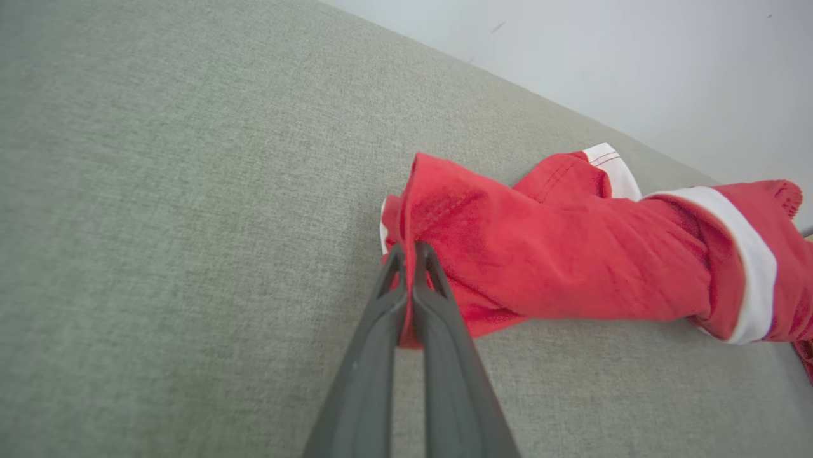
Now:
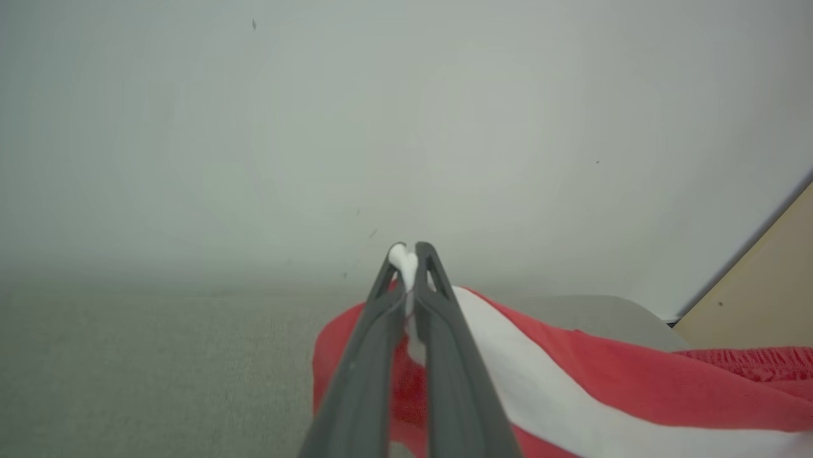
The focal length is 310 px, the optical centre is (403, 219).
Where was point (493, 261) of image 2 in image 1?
[593, 106]
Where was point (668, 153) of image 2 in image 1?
out of view
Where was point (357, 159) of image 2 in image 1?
out of view
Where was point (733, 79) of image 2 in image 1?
out of view
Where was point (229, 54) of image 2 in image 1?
out of view
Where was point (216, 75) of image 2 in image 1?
out of view
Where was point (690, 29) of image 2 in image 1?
out of view
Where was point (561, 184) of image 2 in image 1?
[707, 27]
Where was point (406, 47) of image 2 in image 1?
out of view
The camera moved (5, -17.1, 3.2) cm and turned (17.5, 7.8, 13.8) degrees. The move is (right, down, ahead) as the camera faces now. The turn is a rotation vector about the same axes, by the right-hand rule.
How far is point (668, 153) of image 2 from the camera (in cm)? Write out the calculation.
In image 1: out of view, so can't triangulate
Depth by eye ≈ 58.7 cm
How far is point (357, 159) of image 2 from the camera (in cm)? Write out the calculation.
In image 1: out of view, so can't triangulate
Depth by eye ≈ 40.6 cm
